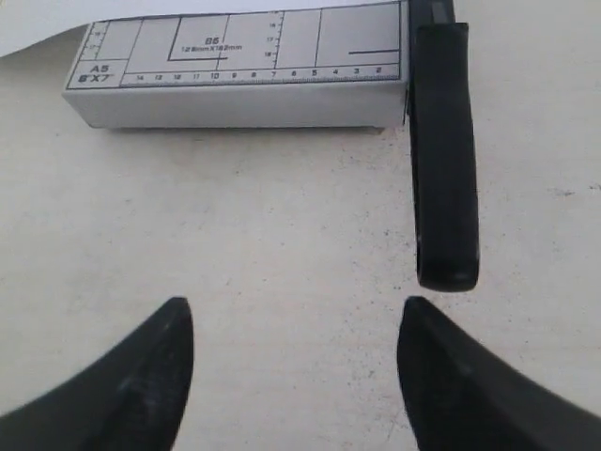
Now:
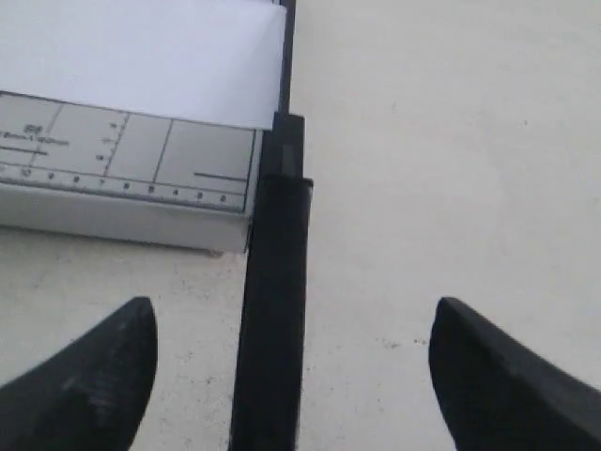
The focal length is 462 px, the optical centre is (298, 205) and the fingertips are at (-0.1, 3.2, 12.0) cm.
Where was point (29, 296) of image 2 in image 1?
[233, 181]
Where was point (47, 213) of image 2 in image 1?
[235, 109]
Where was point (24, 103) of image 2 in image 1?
[201, 21]
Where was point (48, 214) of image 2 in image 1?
[236, 110]
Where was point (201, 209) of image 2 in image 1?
[360, 83]
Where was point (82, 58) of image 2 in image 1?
out of view
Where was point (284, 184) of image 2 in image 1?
[437, 32]
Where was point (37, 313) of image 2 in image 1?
[241, 193]
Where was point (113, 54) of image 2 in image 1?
out of view
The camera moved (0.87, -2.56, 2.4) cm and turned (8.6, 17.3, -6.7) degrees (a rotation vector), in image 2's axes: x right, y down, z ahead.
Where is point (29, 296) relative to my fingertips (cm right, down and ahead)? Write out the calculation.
Match in image 1: (233, 181)
Lens distortion: small
With the camera's turn undone = (233, 181) rotated by (-8.6, -17.3, 6.7) degrees = (79, 235)
Shift in y = 235 - 296 = -61 px
Pixels from centre = 235 - 205 = 30 px
Depth = (focal length * move down - pixels from centre * move ahead) / shift = (462 * (-2.56) - 30 * 2.4) / (-61) = (-1182.72 - 72) / (-61) = -1254.72 / (-61) = 20.6 cm
Right of the camera = (x - centre x) * depth / focal length = (29 - 298) * 20.6 / 462 = -12.0 cm
Down from the camera = (y - centre y) * depth / focal length = (296 - 205) * 20.6 / 462 = 4.1 cm
From the fingertips = (right, down, depth) - fingertips = (-12.0, 4.1, 20.6) - (-0.1, 3.2, 12.0) = (-11.9, 0.9, 8.6) cm
Between the fingers? no
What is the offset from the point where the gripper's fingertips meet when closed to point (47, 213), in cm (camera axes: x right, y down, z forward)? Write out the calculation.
Match in image 1: (235, 109)
Lens distortion: small
With the camera's turn undone = (235, 109) rotated by (-8.6, -17.3, 6.7) degrees = (94, 159)
Shift in y = 159 - 213 = -54 px
Pixels from centre = 159 - 205 = -46 px
Depth = (focal length * move down - pixels from centre * move ahead) / shift = (462 * (-2.56) - (-46) * 2.4) / (-54) = (-1182.72 - (-110.4)) / (-54) = -1072.32 / (-54) = 19.9 cm
Right of the camera = (x - centre x) * depth / focal length = (47 - 298) * 19.9 / 462 = -10.8 cm
Down from the camera = (y - centre y) * depth / focal length = (213 - 205) * 19.9 / 462 = 0.3 cm
From the fingertips = (right, down, depth) - fingertips = (-10.8, 0.3, 19.9) - (-0.1, 3.2, 12.0) = (-10.7, -2.9, 7.9) cm
Between the fingers? no
